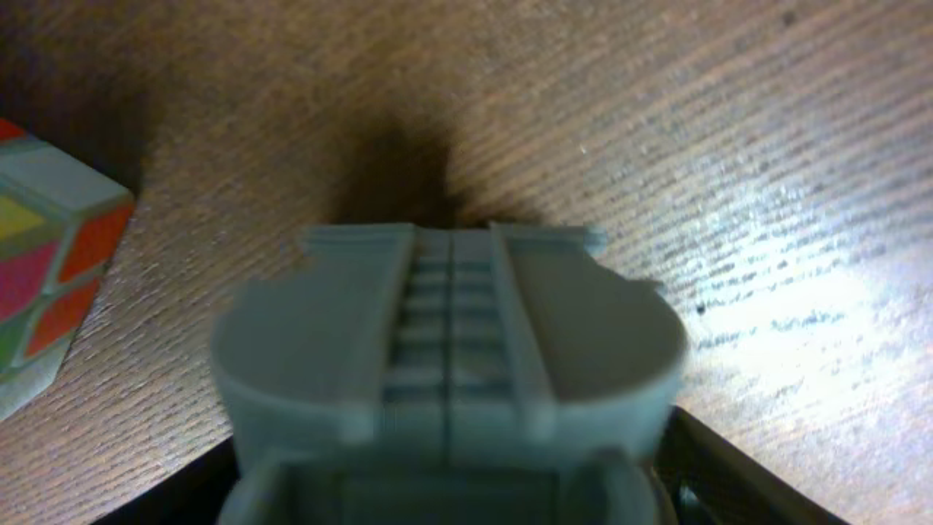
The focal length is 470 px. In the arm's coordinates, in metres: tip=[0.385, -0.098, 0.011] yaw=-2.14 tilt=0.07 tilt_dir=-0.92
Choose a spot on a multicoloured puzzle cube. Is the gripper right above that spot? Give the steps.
Multicoloured puzzle cube: at (66, 206)
Where the gripper would land: (459, 375)
Error right in the picture ≈ -0.067 m
Error up in the picture ≈ 0.047 m
Picture right, in the arm's axes = (cos(yaw), sin(yaw)) = (cos(-2.14), sin(-2.14)) = (-0.539, -0.842)
Picture up, in the arm's axes = (-sin(yaw), cos(yaw)) = (0.842, -0.539)
Move = error right * picture right + error up * picture up = -0.067 * (-0.539, -0.842) + 0.047 * (0.842, -0.539) = (0.076, 0.031) m
Goal = tip + move = (0.385, -0.098) + (0.076, 0.031) = (0.461, -0.067) m
Length of the move = sqrt(0.076^2 + 0.031^2) = 0.082 m
Lined up (within 0.02 m)? 0.082 >= 0.02, so no
